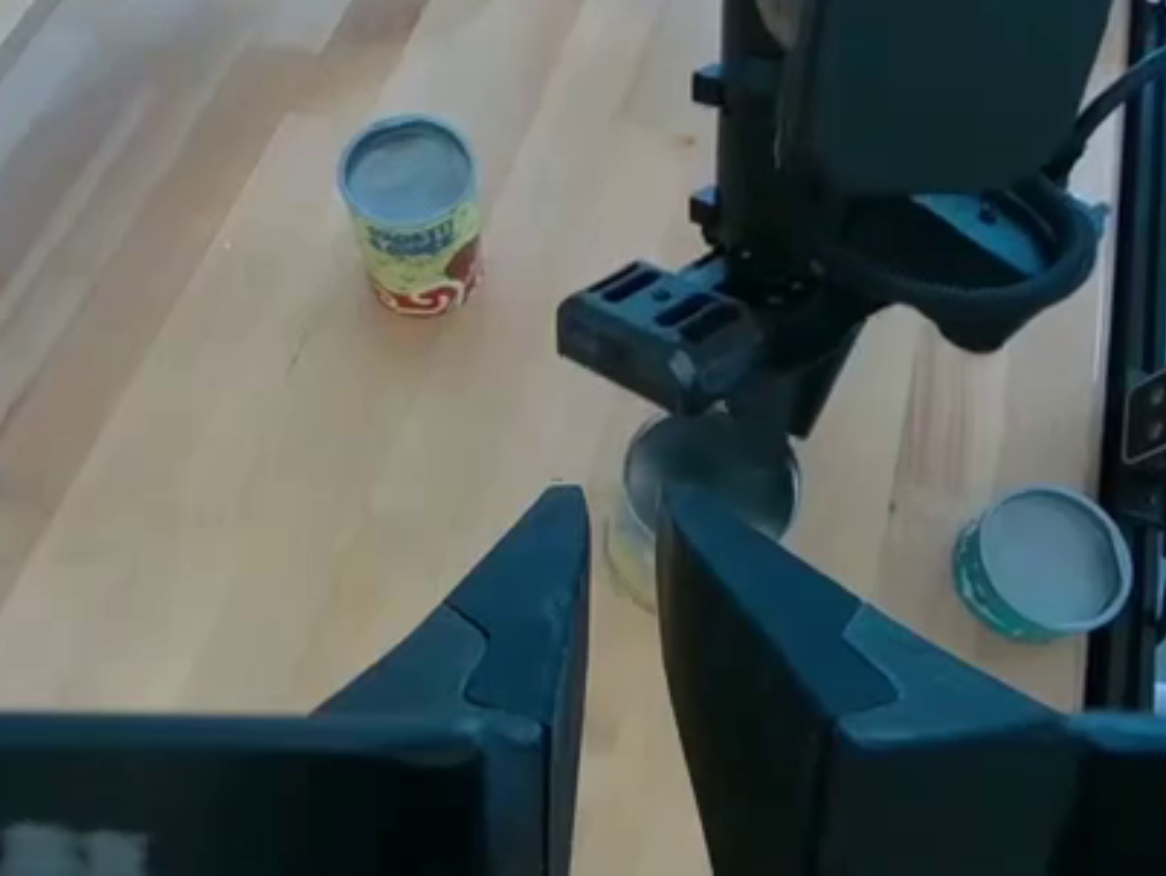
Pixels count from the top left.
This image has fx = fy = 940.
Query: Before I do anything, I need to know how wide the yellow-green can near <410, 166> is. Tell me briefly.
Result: The estimated width of the yellow-green can near <410, 166> is 58 millimeters.
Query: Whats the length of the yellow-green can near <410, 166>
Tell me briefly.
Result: The longest side of the yellow-green can near <410, 166> is approximately 100 millimeters.
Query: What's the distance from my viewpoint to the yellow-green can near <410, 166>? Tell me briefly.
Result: Relative to the camera, the yellow-green can near <410, 166> sits at a depth of 441 millimeters.
